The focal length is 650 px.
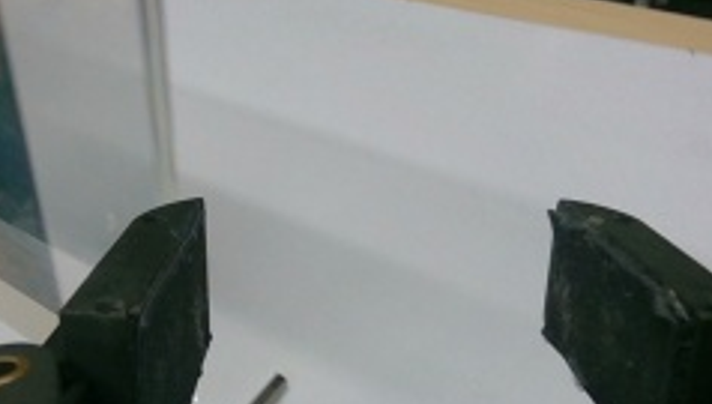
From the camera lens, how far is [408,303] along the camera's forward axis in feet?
0.951

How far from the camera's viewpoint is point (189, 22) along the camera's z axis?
0.504m

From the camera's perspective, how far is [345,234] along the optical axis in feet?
1.063

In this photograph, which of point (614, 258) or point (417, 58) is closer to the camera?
point (614, 258)

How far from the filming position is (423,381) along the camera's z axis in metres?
0.261

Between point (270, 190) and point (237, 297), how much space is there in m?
0.074

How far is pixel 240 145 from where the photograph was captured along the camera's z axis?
38.2 cm

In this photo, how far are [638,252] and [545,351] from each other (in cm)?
19.7

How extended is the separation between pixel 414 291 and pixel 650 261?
217 millimetres

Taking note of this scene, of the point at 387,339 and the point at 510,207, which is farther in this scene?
the point at 510,207

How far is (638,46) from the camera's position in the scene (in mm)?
435

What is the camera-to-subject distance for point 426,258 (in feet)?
1.015

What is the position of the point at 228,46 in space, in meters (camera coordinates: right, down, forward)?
(-0.093, -0.113, 0.471)

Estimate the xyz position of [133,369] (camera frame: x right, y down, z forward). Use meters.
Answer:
(-0.024, 0.018, 0.068)

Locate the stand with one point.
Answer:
[67,130]

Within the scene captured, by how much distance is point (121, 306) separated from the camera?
6.9 cm

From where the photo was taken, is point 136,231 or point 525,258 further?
point 525,258
